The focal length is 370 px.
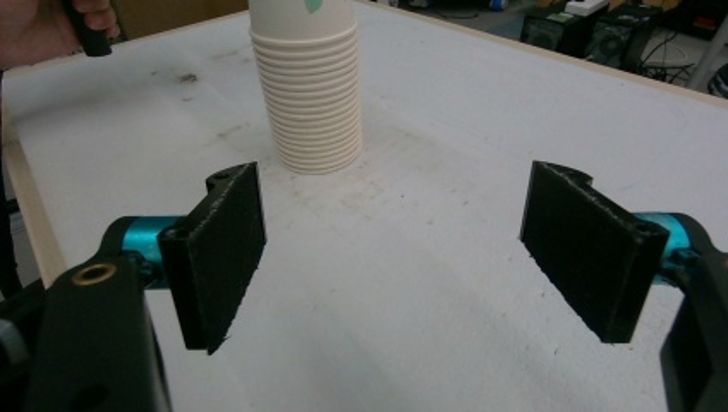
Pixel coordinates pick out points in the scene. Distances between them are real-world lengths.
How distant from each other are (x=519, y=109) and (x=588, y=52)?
1464mm

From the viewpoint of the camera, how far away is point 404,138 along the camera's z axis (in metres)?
0.32

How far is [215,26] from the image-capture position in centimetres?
56.0

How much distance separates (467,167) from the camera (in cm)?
29.1

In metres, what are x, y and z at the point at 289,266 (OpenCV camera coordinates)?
(-0.045, 0.037, 0.225)

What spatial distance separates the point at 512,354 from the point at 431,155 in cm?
16.7

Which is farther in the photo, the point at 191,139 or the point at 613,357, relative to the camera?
the point at 191,139

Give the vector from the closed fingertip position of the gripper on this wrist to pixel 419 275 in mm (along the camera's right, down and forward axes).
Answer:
(24, 34, 106)

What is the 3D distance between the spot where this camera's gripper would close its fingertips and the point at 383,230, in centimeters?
13.3

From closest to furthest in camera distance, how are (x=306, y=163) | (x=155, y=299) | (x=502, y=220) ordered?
(x=155, y=299) → (x=502, y=220) → (x=306, y=163)

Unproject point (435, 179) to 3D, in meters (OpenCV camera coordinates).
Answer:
(0.054, -0.020, 0.281)

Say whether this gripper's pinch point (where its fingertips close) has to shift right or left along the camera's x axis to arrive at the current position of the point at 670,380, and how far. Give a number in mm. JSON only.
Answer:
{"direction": "right", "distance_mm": 46}

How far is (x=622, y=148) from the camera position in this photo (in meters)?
0.30

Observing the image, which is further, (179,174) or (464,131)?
(464,131)

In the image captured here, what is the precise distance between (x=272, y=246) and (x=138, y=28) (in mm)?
1932

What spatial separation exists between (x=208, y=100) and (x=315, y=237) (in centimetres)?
23.4

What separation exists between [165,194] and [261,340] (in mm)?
151

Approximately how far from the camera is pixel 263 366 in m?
0.18

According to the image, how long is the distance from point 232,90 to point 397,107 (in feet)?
0.59

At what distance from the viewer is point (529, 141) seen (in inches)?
12.33

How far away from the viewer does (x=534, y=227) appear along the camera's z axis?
0.10 metres

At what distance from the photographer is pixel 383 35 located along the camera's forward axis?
20.12 inches

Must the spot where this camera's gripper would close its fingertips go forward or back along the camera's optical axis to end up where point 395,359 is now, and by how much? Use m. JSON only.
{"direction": "forward", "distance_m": 0.070}

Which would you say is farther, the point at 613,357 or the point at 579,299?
the point at 613,357

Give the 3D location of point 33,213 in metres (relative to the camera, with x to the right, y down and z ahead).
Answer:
(-0.240, 0.006, 0.269)

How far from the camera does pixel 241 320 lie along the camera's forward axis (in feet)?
0.66

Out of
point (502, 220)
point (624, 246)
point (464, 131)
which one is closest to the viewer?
point (624, 246)
